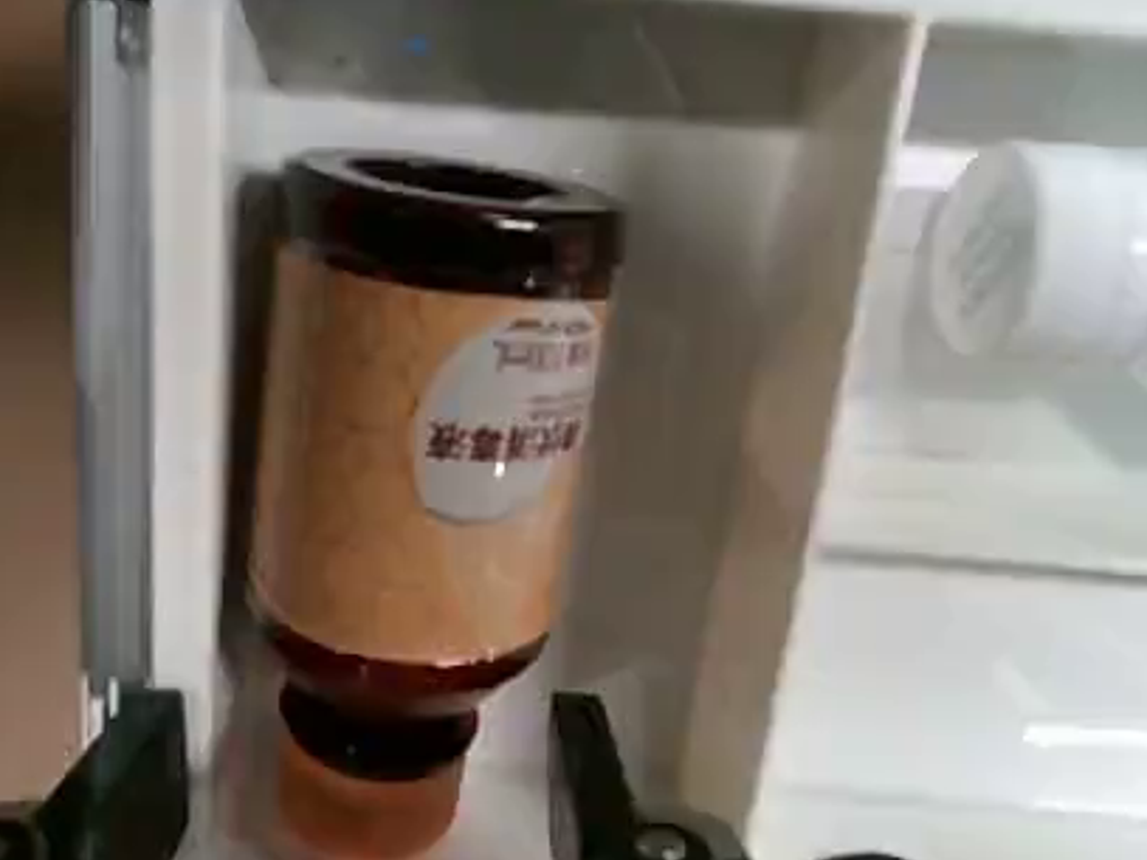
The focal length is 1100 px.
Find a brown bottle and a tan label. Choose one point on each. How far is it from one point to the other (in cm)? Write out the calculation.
Brown bottle: pixel (441, 286), depth ≈ 12.5 cm
Tan label: pixel (421, 413), depth ≈ 12.9 cm
Difference across the image ≈ 1.5 cm
Depth difference = 12.9 − 12.5 = 0.4 cm
Total distance = √(difference across the image² + depth difference²) = √(1.5² + 0.4²) = 1.6 cm
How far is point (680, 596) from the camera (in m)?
0.182
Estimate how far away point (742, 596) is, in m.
0.168
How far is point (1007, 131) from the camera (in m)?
0.150
